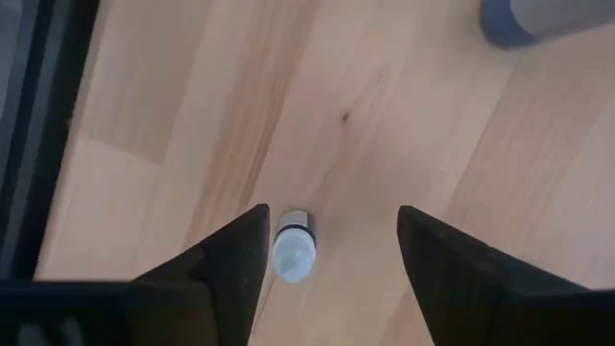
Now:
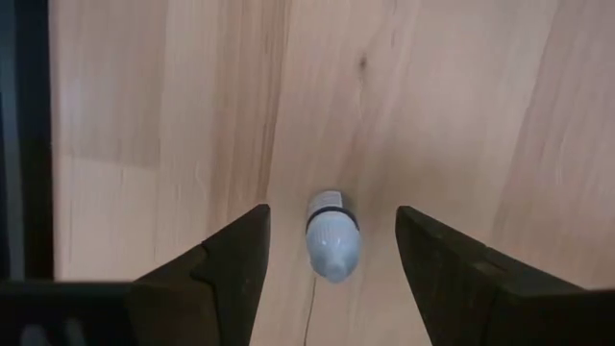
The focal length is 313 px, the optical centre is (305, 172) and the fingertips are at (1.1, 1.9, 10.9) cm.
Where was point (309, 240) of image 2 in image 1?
[276, 250]
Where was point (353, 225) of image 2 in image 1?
[311, 241]
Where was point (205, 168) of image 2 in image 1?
[200, 175]
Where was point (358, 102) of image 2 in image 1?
[337, 144]
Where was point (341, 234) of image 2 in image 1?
[301, 247]
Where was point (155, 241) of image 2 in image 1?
[142, 236]
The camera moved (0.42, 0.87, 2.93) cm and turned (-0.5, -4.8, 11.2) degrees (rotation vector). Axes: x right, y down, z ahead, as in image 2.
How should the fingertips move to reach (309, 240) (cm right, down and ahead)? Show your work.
Same point in image 1: (276, 250)
Lens distortion: small, but there's too little parallax to triangulate reliably
Depth ≈ 10.1 cm
Right of the camera = (x − centre x) × depth / focal length = (309 − 305) × 10.1 / 313 = 0.1 cm
Down from the camera = (y − centre y) × depth / focal length = (240 − 172) × 10.1 / 313 = 2.2 cm
From the fingertips = (right, down, depth) − fingertips = (0.1, 2.2, 10.1) − (1.1, 1.9, 10.9) = (-1.0, 0.3, -0.8) cm
Between the fingers? yes
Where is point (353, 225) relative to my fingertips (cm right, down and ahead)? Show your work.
Same point in image 1: (311, 241)
Lens distortion: small
Without the rotation = (311, 241) rotated by (0.5, 4.8, -11.2) degrees = (350, 234)
Disparity in y = 234 − 225 = 9 px, too small to triangulate
Depth ≈ 10.3 cm
Right of the camera = (x − centre x) × depth / focal length = (353 − 305) × 10.3 / 313 = 1.6 cm
Down from the camera = (y − centre y) × depth / focal length = (225 − 172) × 10.3 / 313 = 1.7 cm
From the fingertips = (right, down, depth) − fingertips = (1.6, 1.7, 10.3) − (1.1, 1.9, 10.9) = (0.5, -0.2, -0.6) cm
Between the fingers? yes
